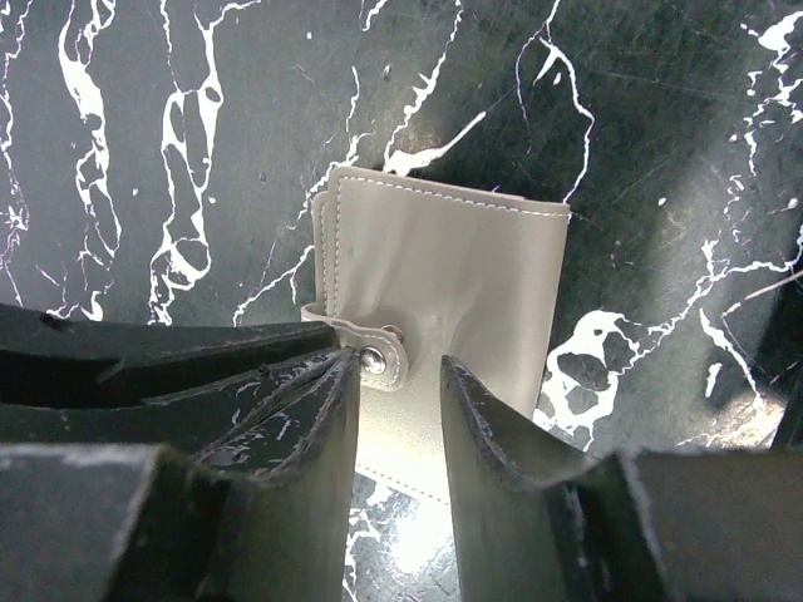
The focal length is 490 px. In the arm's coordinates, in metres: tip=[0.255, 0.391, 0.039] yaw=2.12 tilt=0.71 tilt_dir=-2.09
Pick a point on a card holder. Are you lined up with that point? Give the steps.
Card holder: pixel (430, 270)
Where the gripper would land, going straight down: (409, 362)
Gap right in the image ≈ 0.005 m
Gap up in the image ≈ 0.029 m
Image right, in the arm's axes = (cos(yaw), sin(yaw)) = (cos(2.12), sin(2.12)) = (-0.522, 0.853)
Image up, in the arm's axes = (-sin(yaw), cos(yaw)) = (-0.853, -0.522)
Move = gap right · image right + gap up · image up = 0.005 · (-0.522, 0.853) + 0.029 · (-0.853, -0.522) = (-0.027, -0.011) m
Goal = tip + move = (0.255, 0.391) + (-0.027, -0.011) = (0.228, 0.380) m
Length of the move = √((-0.027)² + (-0.011)²) = 0.029 m
Lined up (within 0.02 m)? 0.029 ≥ 0.02, so no
